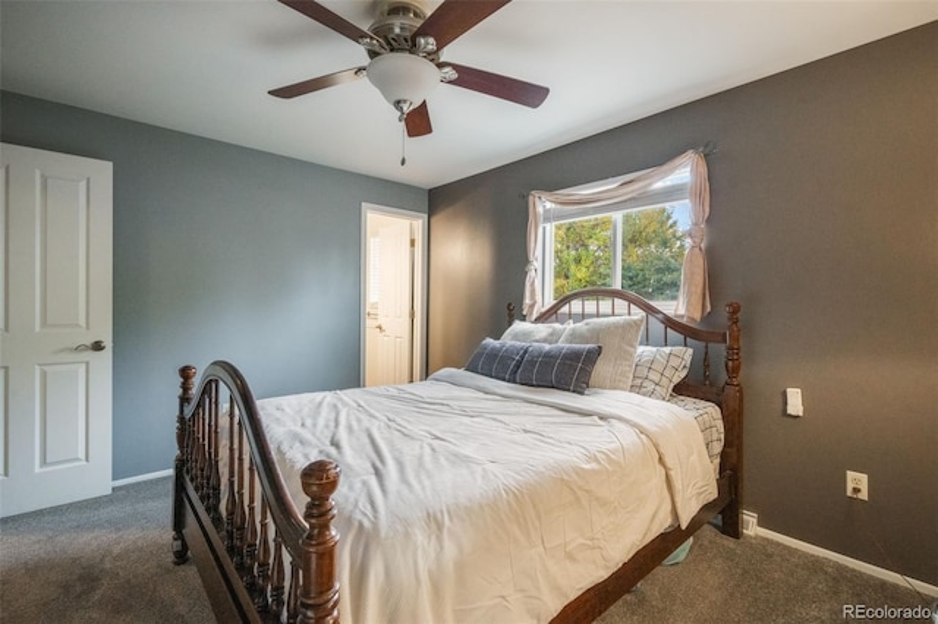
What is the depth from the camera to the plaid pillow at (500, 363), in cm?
274.6
